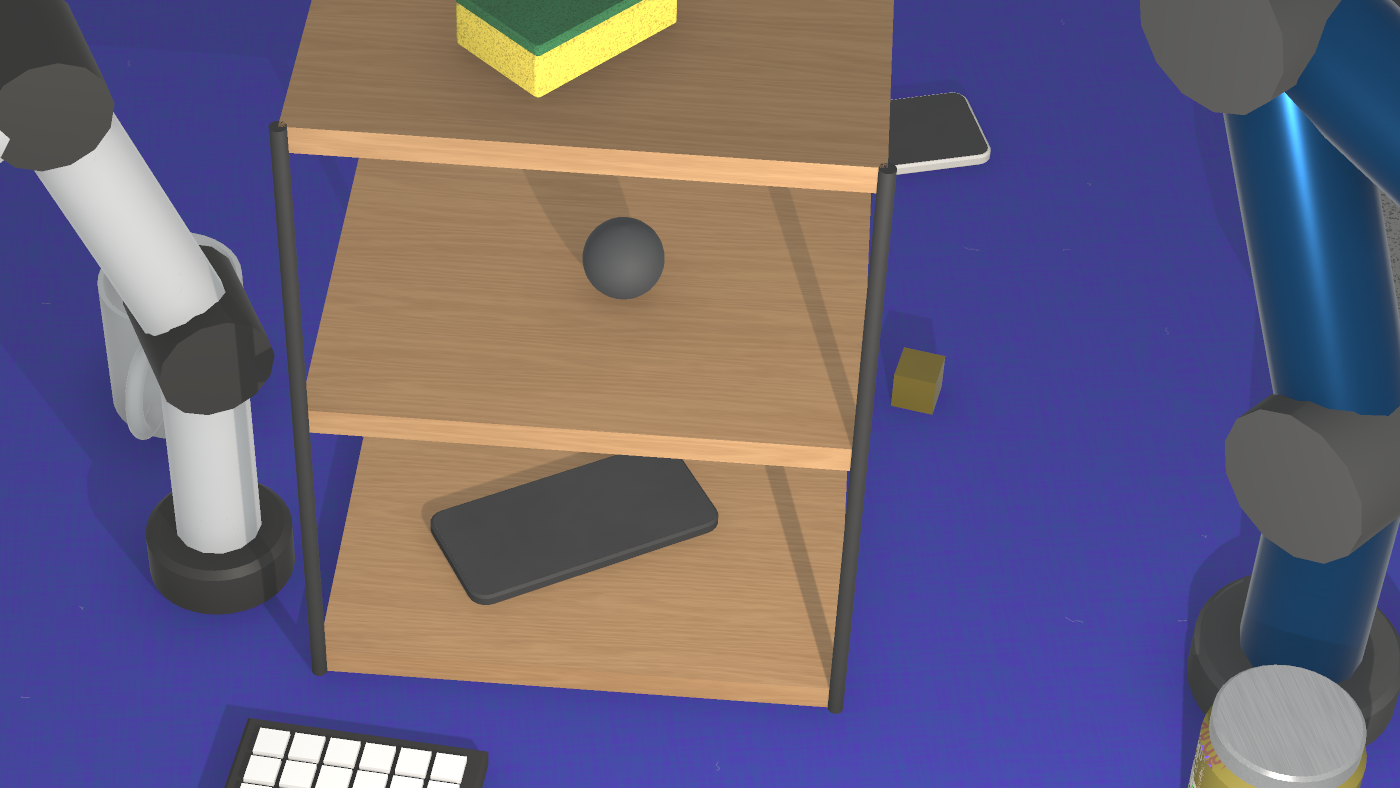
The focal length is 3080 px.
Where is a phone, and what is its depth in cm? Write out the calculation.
Pixel: (571, 524)
Edges: (449, 562), (697, 481)
Apparent size = sqrt((697 - 449)**2 + (562 - 481)**2) = 261 px
True size ~ 15.2 cm
Distance = focal length * true size / apparent size = 3080 * 15.2 / 261 = 179.4 cm
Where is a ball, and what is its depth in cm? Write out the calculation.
Pixel: (623, 258)
Edges: (583, 258), (664, 258)
Apparent size = 664 - 583 = 81 px
True size ~ 4.2 cm
Distance = focal length * true size / apparent size = 3080 * 4.2 / 81 = 159.7 cm
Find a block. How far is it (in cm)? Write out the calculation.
Pixel: (918, 380)
Edges: (911, 409), (924, 352)
Apparent size = sqrt((924 - 911)**2 + (409 - 352)**2) = 58 px
True size ~ 3.5 cm
Distance = focal length * true size / apparent size = 3080 * 3.5 / 58 = 185.9 cm
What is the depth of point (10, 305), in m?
1.884
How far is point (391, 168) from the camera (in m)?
1.684
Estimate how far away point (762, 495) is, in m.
1.765
